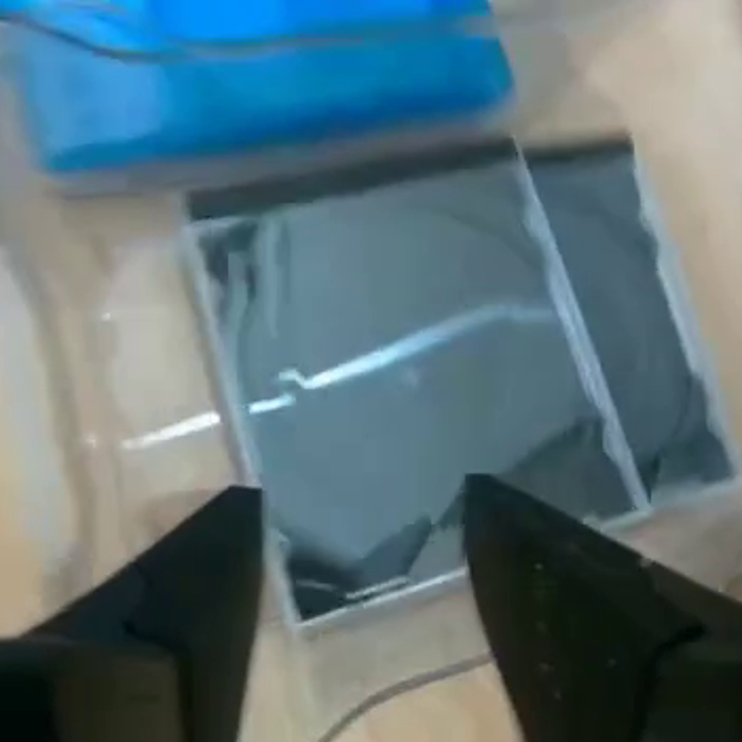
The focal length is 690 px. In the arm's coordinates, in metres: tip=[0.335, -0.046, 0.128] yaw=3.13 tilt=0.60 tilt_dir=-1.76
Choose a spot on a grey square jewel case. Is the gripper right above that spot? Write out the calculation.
Grey square jewel case: at (444, 381)
Spot straight below the gripper: (283, 523)
Offset right in the picture ≈ 0.060 m
Offset up in the picture ≈ 0.053 m
Picture right, in the arm's axes = (cos(yaw), sin(yaw)) = (cos(3.13), sin(3.13)) = (-1.000, 0.012)
Picture up, in the arm's axes = (-sin(yaw), cos(yaw)) = (-0.012, -1.000)
Move = offset right × picture right + offset up × picture up = 0.060 × (-1.000, 0.012) + 0.053 × (-0.012, -1.000) = (-0.061, -0.052) m
New position = tip + move = (0.335, -0.046) + (-0.061, -0.052) = (0.274, -0.098) m
Distance to move = √((-0.061)² + (-0.052)²) = 0.080 m
Lined up (within 0.02 m)? 0.080 ≥ 0.02, so no
